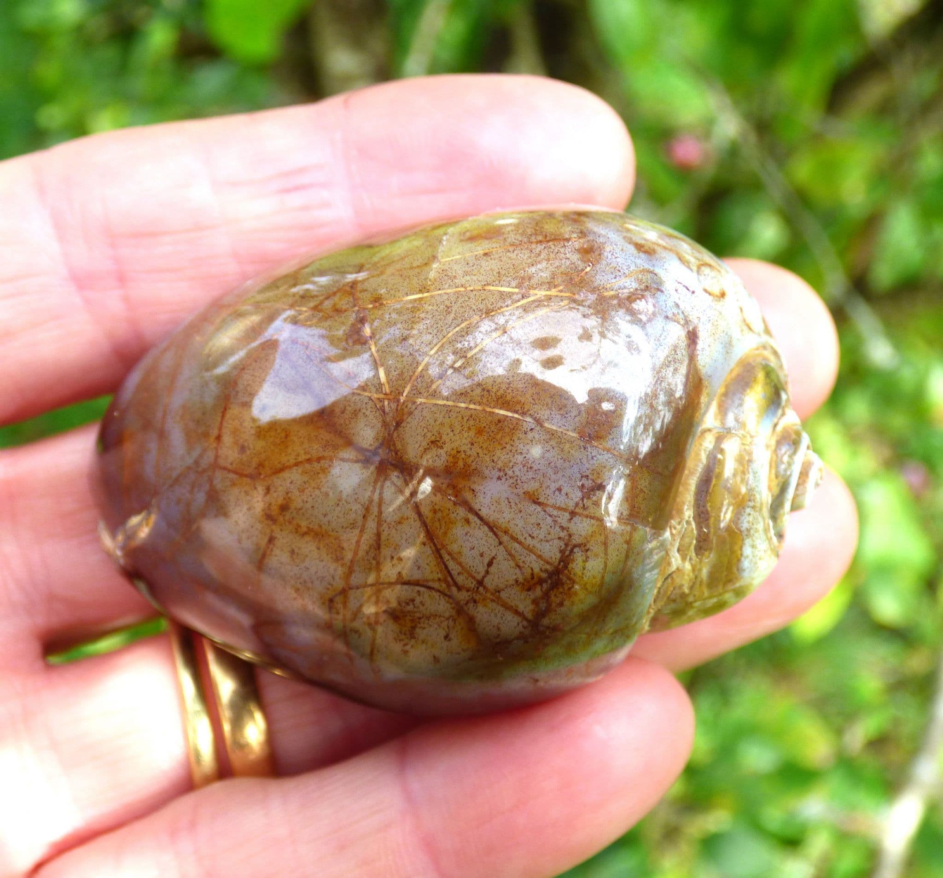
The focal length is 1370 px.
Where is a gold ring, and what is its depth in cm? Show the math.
Pixel: (221, 710)
Edge pixels: (181, 625), (243, 776)
Span in the image = √((243 - 181)² + (776 - 625)²) = 163 px
Actual span ≈ 1.5 cm
Distance = focal length · actual span / span in the image = 1370 · 1.5 / 163 = 12.6 cm
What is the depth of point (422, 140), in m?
0.127
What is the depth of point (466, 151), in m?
0.127
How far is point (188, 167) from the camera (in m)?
0.129
